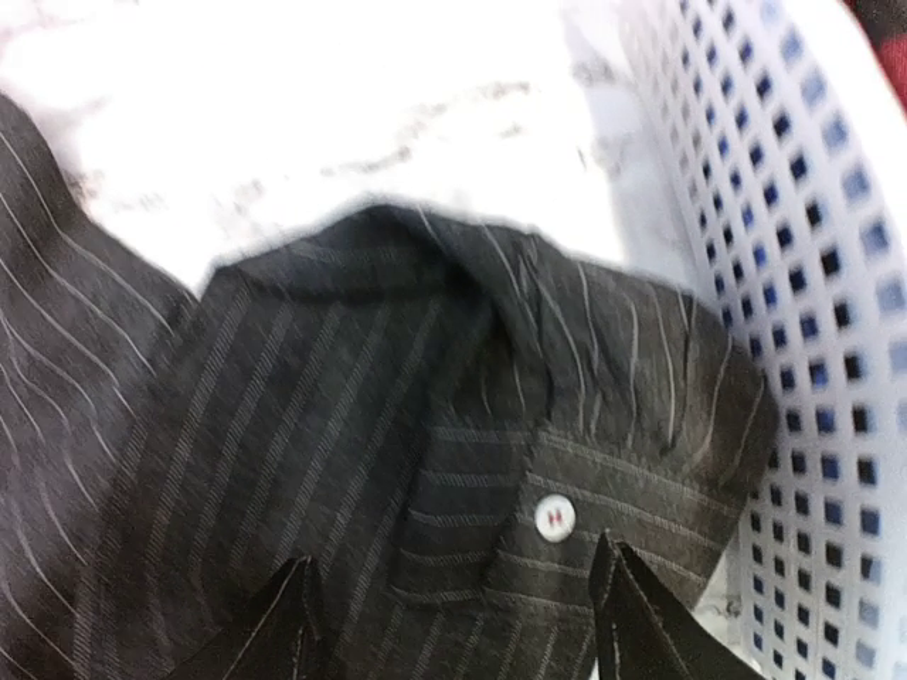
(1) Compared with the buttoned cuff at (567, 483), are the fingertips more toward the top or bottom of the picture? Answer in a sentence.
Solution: The fingertips are closer to the bottom edge than the buttoned cuff at (567, 483).
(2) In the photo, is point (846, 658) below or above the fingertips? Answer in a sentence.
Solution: Point (846, 658) appears below the fingertips in the photo.
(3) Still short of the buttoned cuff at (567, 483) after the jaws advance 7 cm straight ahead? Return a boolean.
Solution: False
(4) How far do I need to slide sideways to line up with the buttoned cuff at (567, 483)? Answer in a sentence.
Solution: Measured left/right from the fingertips, the buttoned cuff at (567, 483) sits 3.1 cm right.
